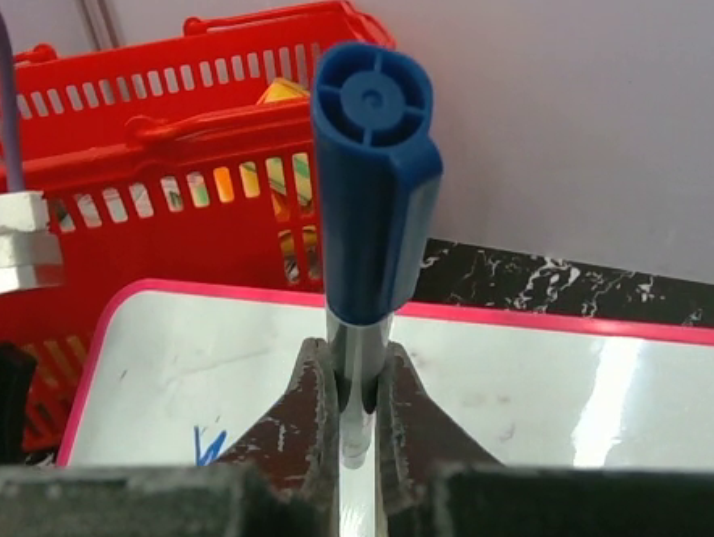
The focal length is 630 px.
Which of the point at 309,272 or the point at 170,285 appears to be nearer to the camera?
the point at 170,285

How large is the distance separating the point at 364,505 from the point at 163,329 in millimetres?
125

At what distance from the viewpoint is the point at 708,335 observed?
0.22 meters

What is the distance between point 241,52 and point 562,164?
0.32m

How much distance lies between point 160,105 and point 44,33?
8.07 inches

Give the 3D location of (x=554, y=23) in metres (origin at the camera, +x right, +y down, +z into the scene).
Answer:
(0.159, -0.197, 0.507)

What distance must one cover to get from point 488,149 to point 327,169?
0.56 metres

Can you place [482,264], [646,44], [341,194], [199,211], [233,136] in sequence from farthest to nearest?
[482,264] > [646,44] > [199,211] > [233,136] > [341,194]

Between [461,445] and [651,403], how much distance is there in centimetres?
15.5

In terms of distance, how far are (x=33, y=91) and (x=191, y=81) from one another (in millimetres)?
147

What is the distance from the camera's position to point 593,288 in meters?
0.57

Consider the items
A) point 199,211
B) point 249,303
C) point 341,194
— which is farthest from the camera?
point 199,211

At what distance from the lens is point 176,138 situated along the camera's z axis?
0.34 metres

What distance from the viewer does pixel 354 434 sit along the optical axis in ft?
0.47

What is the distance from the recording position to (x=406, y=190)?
0.201 feet

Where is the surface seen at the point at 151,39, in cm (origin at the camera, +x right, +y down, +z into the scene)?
(-24.1, -26.8, 74.7)

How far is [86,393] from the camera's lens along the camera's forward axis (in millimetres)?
292

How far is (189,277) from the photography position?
0.41 m

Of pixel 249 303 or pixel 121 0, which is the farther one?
pixel 121 0

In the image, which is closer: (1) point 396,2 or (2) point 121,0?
(1) point 396,2

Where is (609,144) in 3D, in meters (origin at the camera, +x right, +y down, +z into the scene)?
(0.214, -0.105, 0.533)

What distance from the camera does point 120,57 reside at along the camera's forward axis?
0.60 metres

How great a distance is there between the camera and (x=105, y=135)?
62.8 cm
